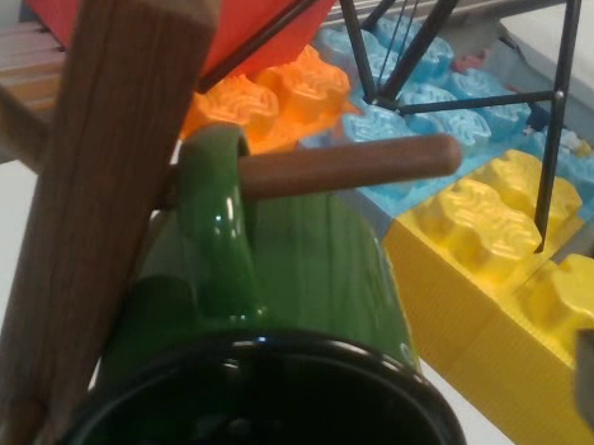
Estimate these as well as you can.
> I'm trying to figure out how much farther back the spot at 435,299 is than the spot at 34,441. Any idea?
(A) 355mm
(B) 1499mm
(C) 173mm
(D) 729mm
D
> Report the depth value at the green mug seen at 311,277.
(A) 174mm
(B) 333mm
A
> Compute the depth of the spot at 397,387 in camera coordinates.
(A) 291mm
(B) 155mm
B
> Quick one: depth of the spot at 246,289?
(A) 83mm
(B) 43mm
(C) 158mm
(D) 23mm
C
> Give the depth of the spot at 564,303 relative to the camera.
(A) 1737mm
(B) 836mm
B
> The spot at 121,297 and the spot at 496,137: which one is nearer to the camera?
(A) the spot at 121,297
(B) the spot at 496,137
A
